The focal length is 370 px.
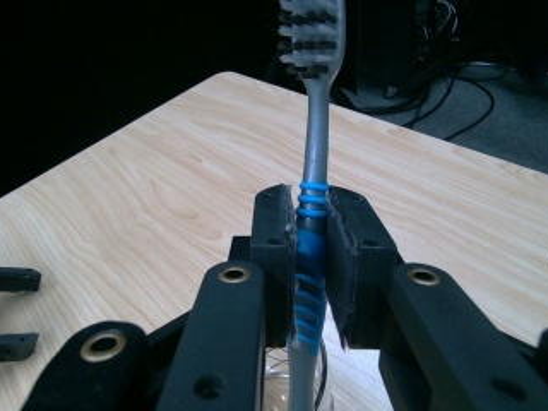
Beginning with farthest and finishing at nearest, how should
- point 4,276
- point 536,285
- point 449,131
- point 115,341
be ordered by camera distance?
point 449,131 → point 4,276 → point 536,285 → point 115,341

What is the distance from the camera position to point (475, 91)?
1648mm

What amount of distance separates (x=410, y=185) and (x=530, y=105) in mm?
1535

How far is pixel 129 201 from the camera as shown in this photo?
41.8 cm

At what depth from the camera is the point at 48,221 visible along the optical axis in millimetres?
421

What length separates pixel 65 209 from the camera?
43.0cm

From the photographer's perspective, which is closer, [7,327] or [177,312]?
[177,312]

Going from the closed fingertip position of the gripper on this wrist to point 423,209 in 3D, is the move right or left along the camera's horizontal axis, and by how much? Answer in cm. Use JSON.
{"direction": "right", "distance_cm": 12.5}

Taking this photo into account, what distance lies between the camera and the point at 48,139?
0.785m

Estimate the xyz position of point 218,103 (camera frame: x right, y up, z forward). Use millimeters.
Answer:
(-81, 148, 542)

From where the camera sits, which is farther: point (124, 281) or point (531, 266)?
point (124, 281)

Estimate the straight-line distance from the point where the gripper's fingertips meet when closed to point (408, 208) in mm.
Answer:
253

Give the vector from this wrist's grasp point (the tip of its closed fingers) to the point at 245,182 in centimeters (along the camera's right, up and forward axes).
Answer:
(-4.0, 3.2, 29.3)

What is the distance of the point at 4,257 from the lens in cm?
39.2

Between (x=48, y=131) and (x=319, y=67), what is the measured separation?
84.7cm

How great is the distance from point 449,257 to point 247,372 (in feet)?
0.930

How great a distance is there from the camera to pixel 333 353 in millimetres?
258

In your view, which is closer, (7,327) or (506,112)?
(7,327)

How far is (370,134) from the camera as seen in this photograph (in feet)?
1.398

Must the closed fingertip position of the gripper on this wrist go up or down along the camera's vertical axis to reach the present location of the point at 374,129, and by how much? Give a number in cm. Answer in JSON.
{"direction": "up", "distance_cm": 9.5}

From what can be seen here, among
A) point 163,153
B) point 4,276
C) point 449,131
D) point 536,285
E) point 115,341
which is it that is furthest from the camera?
point 449,131

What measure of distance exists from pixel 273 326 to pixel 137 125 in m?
0.516

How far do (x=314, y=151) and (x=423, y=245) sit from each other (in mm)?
242

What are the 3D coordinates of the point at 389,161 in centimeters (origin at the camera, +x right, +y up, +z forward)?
(12.1, 4.6, 38.8)

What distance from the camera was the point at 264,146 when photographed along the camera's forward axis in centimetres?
44.6

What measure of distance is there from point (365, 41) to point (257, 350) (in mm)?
1830

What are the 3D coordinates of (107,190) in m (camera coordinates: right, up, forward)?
(-0.197, 0.017, 0.440)
